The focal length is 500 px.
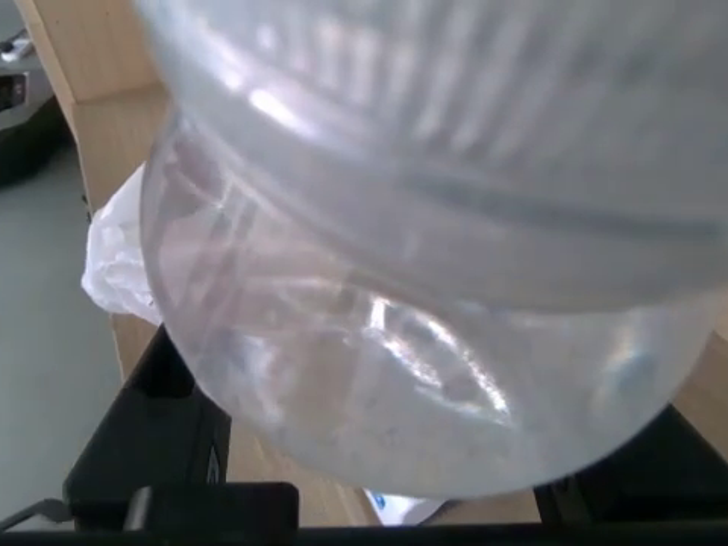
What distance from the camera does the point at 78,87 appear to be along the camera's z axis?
671 mm

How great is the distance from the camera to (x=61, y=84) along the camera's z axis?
65.8 centimetres

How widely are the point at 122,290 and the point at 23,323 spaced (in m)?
1.08

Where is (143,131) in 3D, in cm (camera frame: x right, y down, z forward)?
(-29.5, -19.0, 63.5)

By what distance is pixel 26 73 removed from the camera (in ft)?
5.65

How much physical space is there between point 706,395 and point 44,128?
1.85 m

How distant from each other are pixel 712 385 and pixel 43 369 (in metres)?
1.29

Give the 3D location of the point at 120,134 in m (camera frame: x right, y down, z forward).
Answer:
(-0.323, -0.185, 0.627)

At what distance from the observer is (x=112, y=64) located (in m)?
0.67

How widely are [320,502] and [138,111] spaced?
585 mm

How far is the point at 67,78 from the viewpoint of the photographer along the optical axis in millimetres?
657

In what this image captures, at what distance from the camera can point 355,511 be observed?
33.9 centimetres

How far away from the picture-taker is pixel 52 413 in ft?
3.50

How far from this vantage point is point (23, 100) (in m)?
1.59

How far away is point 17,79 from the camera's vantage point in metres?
1.69

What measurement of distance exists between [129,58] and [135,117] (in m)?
0.10

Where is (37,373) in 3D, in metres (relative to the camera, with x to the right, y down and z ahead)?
(-0.793, 0.246, 1.127)
